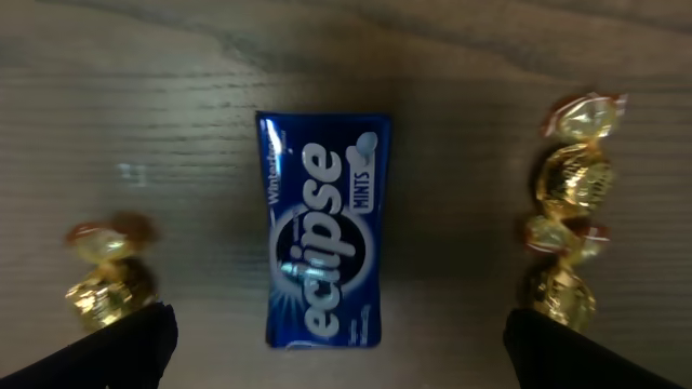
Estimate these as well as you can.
Question: Is moving up or moving down in the wrist cam view what aims the gripper at the gold candies near [571, 177]? Tell me briefly.
Answer: Should be up.

Question: From the camera, how far is the blue mint pack near [323, 233]? Answer in a sentence.
Answer: Its depth is about 10.0 cm.

Question: fingertips to the gold candies near [571, 177], forward component along the tool axis only? Tell me briefly.
Answer: About 3.3 cm, forward only.

Question: How far left/right must the TCP travel to sit in line with the gold candies near [571, 177]? Tell me briefly.
Answer: For the gold candies near [571, 177]: 7.4 cm to the right.

Question: If the end effector should aim straight at the blue mint pack near [323, 233], what in-plane move is needed? Tell me briefly.
Answer: Just 0.6 cm to the left and 1.8 cm up.

